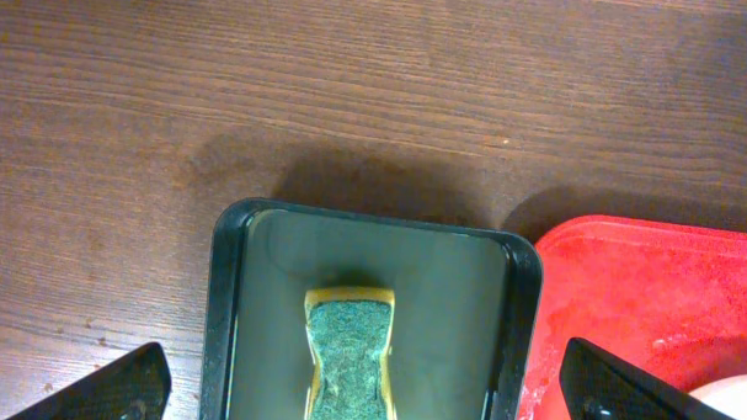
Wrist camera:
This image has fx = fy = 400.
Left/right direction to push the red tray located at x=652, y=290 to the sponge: left.
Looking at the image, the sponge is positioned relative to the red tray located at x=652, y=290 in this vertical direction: down.
